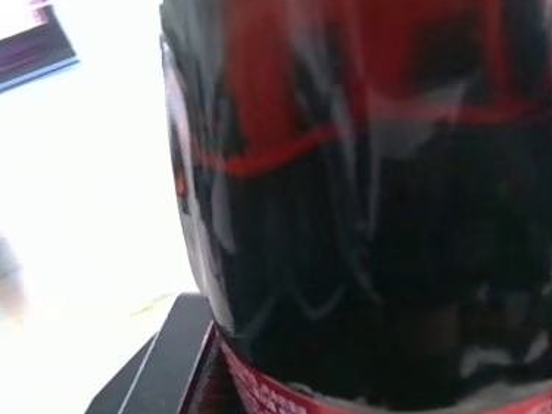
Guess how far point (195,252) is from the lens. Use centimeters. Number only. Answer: 6
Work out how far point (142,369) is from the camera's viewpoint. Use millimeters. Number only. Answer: 68
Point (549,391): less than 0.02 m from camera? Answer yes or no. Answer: No
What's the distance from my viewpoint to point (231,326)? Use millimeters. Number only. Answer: 58
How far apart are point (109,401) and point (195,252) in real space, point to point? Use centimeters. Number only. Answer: 2
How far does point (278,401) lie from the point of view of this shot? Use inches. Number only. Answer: 2
